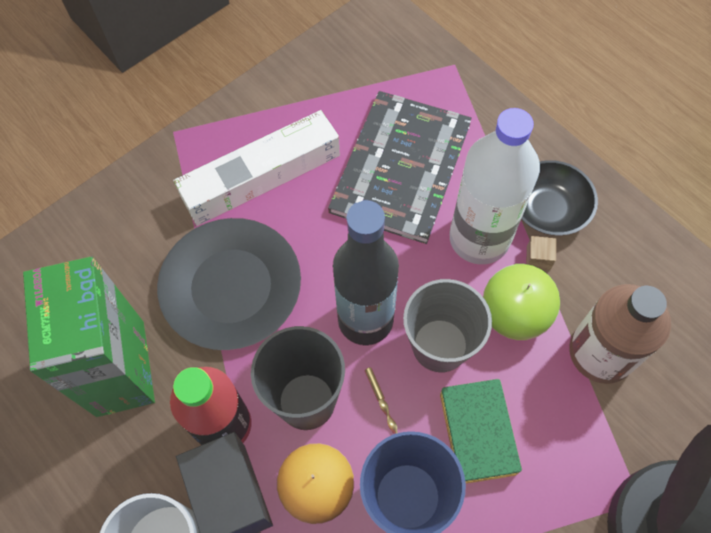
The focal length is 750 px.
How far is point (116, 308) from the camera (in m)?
0.696
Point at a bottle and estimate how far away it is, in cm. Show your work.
Pixel: (620, 332)
Edges: (594, 305), (647, 358)
Span in the image = sqrt((647 - 594)^2 + (358 - 305)^2) = 75 px
Actual span ≈ 6.6 cm
Distance = focal length * actual span / span in the image = 750 * 6.6 / 75 = 66.0 cm
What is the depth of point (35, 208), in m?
1.876
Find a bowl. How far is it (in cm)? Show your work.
Pixel: (560, 199)
Edges: (552, 233), (574, 166)
Span in the image = sqrt((574 - 552)^2 + (233 - 166)^2) = 71 px
Actual span ≈ 8.3 cm
Distance = focal length * actual span / span in the image = 750 * 8.3 / 71 = 87.7 cm
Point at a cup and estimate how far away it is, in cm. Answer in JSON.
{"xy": [446, 324], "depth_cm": 79.3}
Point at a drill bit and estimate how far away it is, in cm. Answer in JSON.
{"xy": [380, 399], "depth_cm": 75.7}
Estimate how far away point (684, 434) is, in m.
0.747
